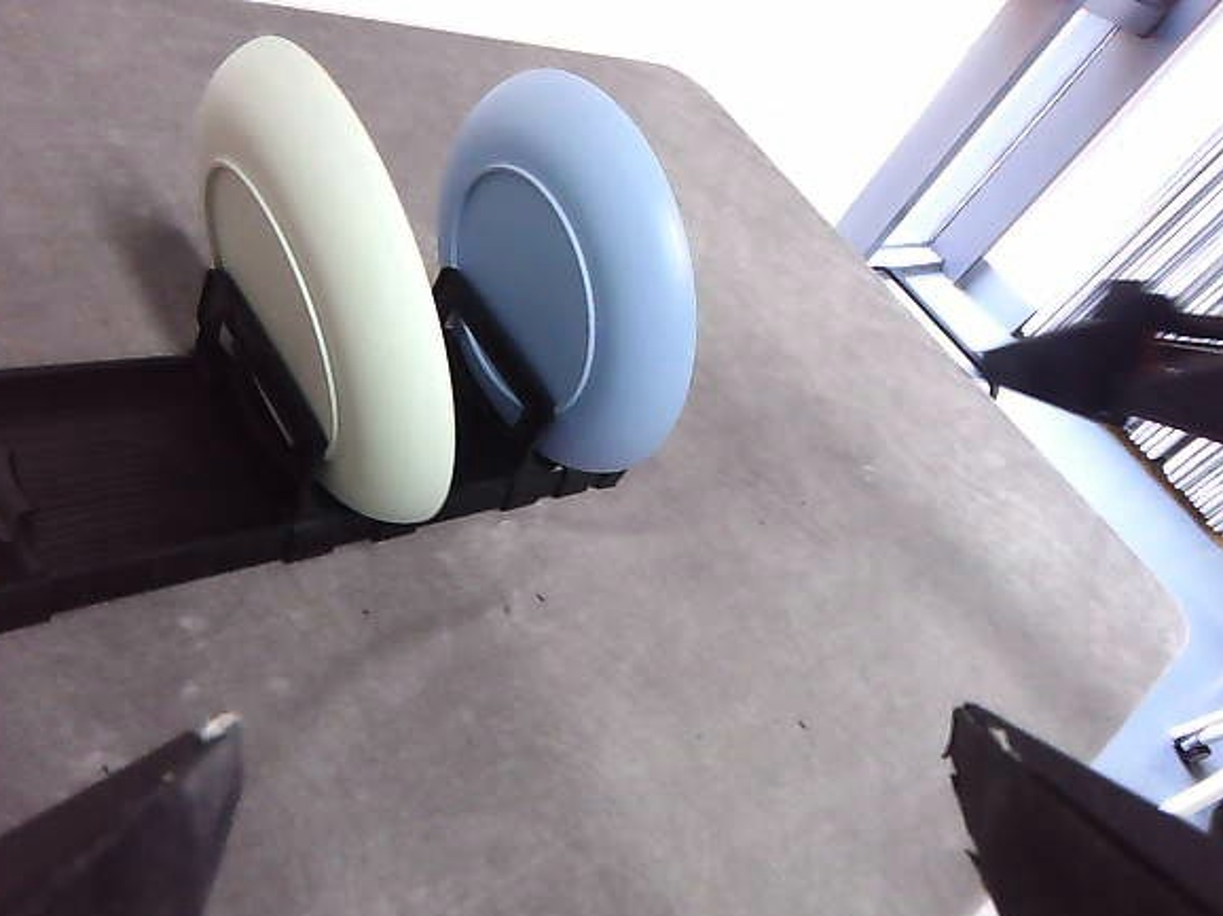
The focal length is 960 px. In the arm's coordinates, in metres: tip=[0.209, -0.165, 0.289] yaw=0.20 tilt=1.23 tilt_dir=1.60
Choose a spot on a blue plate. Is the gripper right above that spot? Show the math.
Blue plate: at (561, 216)
Where the gripper would land: below the picture
Gap right in the picture ≈ 0.021 m
Gap up in the picture ≈ 0.328 m
Picture right, in the arm's axes = (cos(yaw), sin(yaw)) = (cos(0.20), sin(0.20)) = (0.980, 0.199)
Picture up, in the arm's axes = (-sin(yaw), cos(yaw)) = (-0.199, 0.980)
Move = gap right × picture right + gap up × picture up = 0.021 × (0.980, 0.199) + 0.328 × (-0.199, 0.980) = (-0.045, 0.326) m
Goal = tip + move = (0.209, -0.165) + (-0.045, 0.326) = (0.164, 0.161) m
Distance to move = √((-0.045)² + 0.326²) = 0.329 m
Lined up (within 0.02 m)? 0.329 ≥ 0.02, so no
